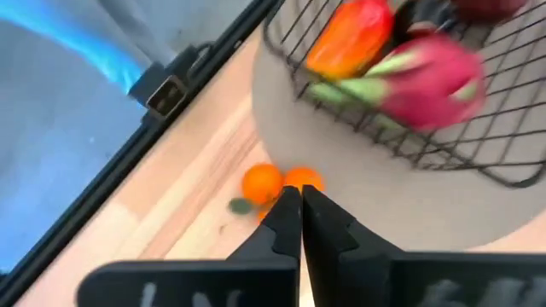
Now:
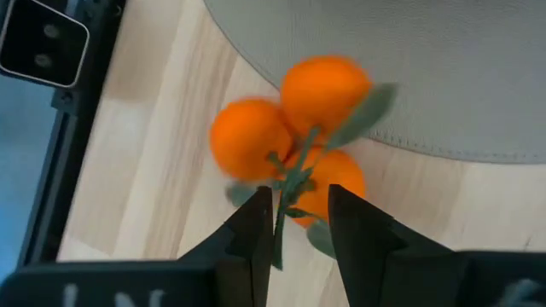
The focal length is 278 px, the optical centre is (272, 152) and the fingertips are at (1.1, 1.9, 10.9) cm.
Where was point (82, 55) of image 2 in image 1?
[176, 104]
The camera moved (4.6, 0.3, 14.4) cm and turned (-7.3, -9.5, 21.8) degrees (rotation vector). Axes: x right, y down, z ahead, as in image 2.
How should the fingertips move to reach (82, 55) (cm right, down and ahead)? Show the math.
Same point in image 1: (176, 104)
Lens distortion: small
Without the rotation = (176, 104) rotated by (7.3, 9.5, -21.8) degrees = (206, 101)
Disparity in x = 206 - 82 = 124 px
Pixels from centre = 206 - 272 = -66 px
Depth = (focal length * move right - pixels from centre * move ahead) / disparity = (278 * 4.6 - (-66) * 14.4) / 124 = (1278.8 - (-950.4)) / 124 = 2229.2 / 124 = 18.0 cm
Right of the camera ≈ -12.5 cm
Down from the camera ≈ -6.4 cm
Offset = (right, down, depth) - fingertips = (-12.5, -6.4, 18.0) - (1.1, 1.9, 10.9) = (-13.6, -8.3, 7.1) cm
Between the fingers? no
